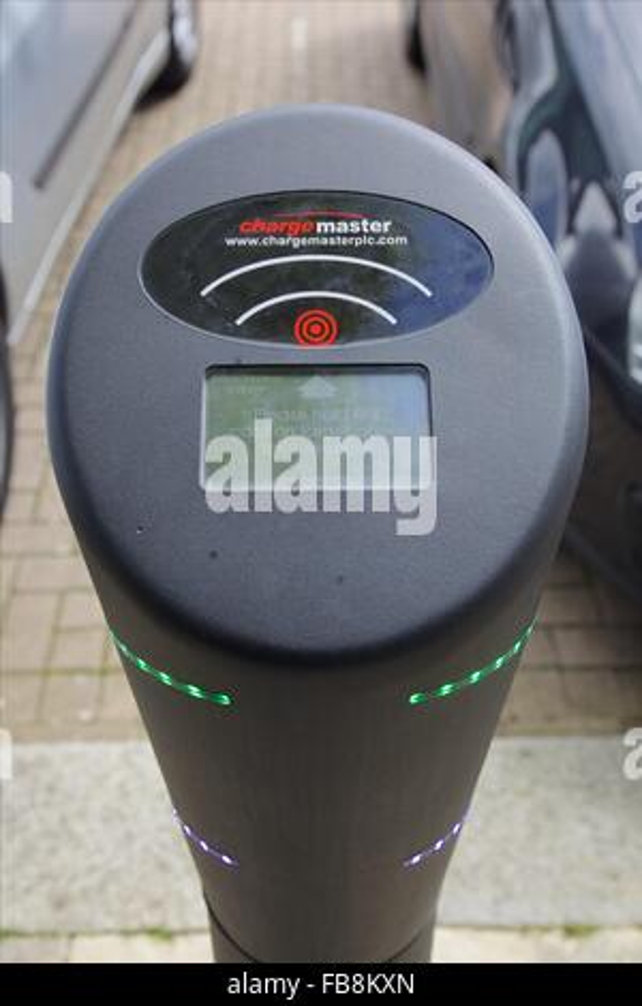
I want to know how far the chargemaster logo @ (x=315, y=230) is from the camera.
68.6 cm or so.

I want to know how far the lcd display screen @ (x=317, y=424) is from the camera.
65.1 cm or so.

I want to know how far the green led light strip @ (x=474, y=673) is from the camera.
66.4 cm or so.

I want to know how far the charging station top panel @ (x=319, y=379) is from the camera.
66.0 cm or so.

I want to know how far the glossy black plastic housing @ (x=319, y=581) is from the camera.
62.5 cm or so.

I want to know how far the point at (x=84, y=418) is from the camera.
65.4 cm or so.

